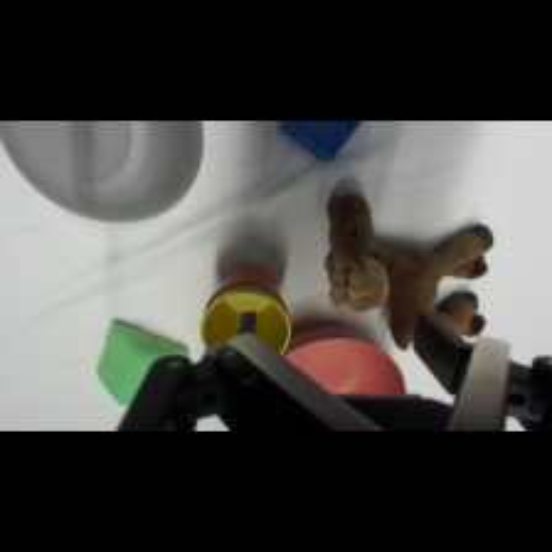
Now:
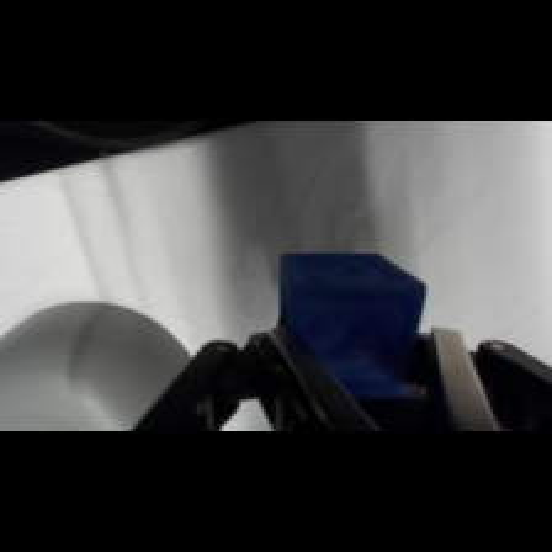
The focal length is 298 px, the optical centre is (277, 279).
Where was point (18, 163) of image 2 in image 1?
out of view
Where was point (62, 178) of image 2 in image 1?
out of view
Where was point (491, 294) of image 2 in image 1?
[425, 157]
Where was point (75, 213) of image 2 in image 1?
out of view
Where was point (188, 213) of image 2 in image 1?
out of view
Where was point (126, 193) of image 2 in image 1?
out of view
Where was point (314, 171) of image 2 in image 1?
out of view
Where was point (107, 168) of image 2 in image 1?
out of view
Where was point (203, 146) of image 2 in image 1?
out of view
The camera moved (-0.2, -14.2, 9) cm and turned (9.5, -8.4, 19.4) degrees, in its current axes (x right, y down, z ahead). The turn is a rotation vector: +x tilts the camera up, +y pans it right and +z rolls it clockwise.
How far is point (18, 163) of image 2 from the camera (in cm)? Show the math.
Match in image 1: out of view, so can't triangulate
Estimated depth: about 20.0 cm
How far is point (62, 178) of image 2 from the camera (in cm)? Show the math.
Match in image 1: out of view, so can't triangulate
Estimated depth: about 20.5 cm
